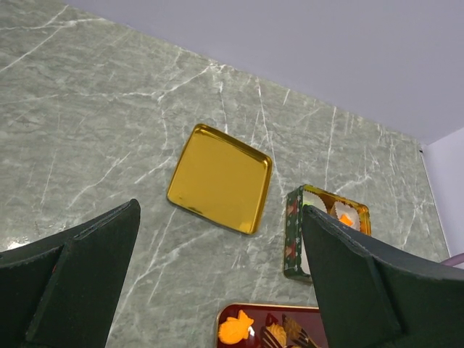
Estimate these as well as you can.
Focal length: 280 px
**Question:** Sideways, where's the red tray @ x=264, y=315 compared to the fingertips? Reply in plain English.
**Answer:** Measured sideways from the fingers, the position of the red tray is 6.1 centimeters right.

**Question:** Sideways, where's the orange fish @ x=234, y=329 compared to the fingertips? Reply in plain English.
**Answer:** Measured sideways from the fingers, the position of the orange fish @ x=234, y=329 is 1.1 centimeters right.

**Question:** Find the distance between the orange fish @ x=234, y=329 and the camera. Reply in plain English.
**Answer:** The orange fish @ x=234, y=329 is at a depth of 42.0 centimeters.

**Question:** Tell me whether the jaws would still fall short of the red tray once pushed 5 centimeters along their axis. Return a boolean.
**Answer:** false

